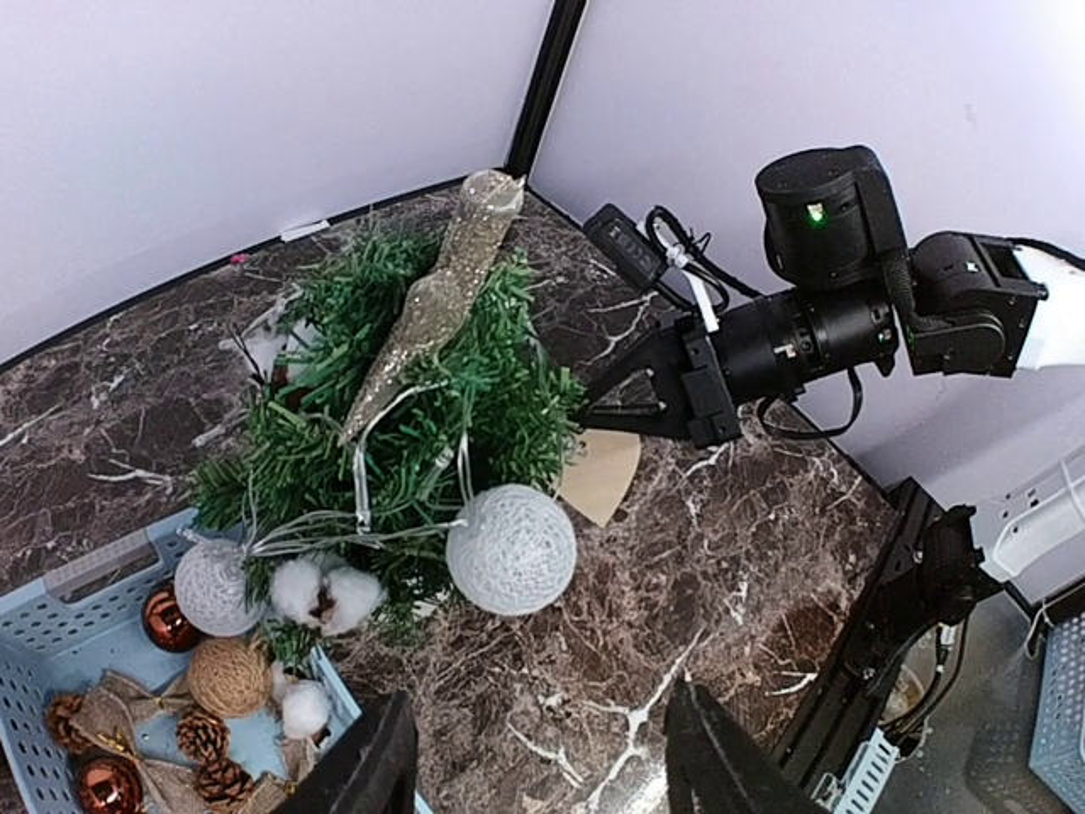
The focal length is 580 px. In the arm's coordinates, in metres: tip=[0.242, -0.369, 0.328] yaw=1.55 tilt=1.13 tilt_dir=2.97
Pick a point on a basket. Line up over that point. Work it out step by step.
Basket: pixel (58, 645)
Going straight down, the gripper lands at: (407, 782)
Gap right in the picture ≈ -0.259 m
Gap up in the picture ≈ 0.043 m
Picture right, in the arm's axes = (cos(yaw), sin(yaw)) = (cos(1.55), sin(1.55)) = (0.021, 1.000)
Picture up, in the arm's axes = (-sin(yaw), cos(yaw)) = (-1.000, 0.021)
Move = gap right · picture right + gap up · picture up = -0.259 · (0.021, 1.000) + 0.043 · (-1.000, 0.021) = (-0.048, -0.258) m
Target = tip + move = (0.242, -0.369) + (-0.048, -0.258) = (0.194, -0.627) m
Distance to move = √((-0.048)² + (-0.258)²) = 0.262 m
Lined up to begin with (within 0.02 m)? 0.262 ≥ 0.02, so no
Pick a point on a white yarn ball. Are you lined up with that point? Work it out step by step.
White yarn ball: pixel (511, 558)
Going straight down, the gripper lands at: (407, 782)
Gap right in the picture ≈ 0.015 m
Gap up in the picture ≈ 0.069 m
Picture right, in the arm's axes = (cos(yaw), sin(yaw)) = (cos(1.55), sin(1.55)) = (0.021, 1.000)
Picture up, in the arm's axes = (-sin(yaw), cos(yaw)) = (-1.000, 0.021)
Move = gap right · picture right + gap up · picture up = 0.015 · (0.021, 1.000) + 0.069 · (-1.000, 0.021) = (-0.069, 0.016) m
Target = tip + move = (0.242, -0.369) + (-0.069, 0.016) = (0.173, -0.353) m
Distance to move = √((-0.069)² + 0.016²) = 0.071 m
Lined up (within 0.02 m)? 0.071 ≥ 0.02, so no
